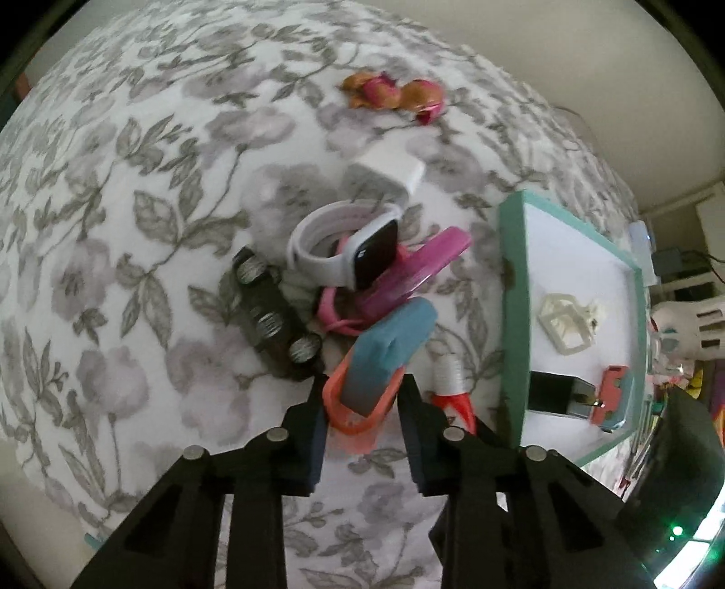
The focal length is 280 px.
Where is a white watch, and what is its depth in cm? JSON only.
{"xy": [368, 252], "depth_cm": 13.0}
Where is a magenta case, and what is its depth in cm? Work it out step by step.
Position in the image: (406, 275)
Edge pixels: (403, 260), (423, 283)
Apparent size = sqrt((423 - 403)^2 + (283 - 260)^2) = 30 px
Physical size ≈ 1.6 cm
Distance from the camera = focal length * physical size / apparent size = 280 * 1.6 / 30 = 14.9 cm
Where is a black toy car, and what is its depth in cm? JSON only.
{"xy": [273, 325], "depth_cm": 12.2}
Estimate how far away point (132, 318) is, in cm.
12.6
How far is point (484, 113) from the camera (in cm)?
22.1
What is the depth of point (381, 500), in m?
0.152
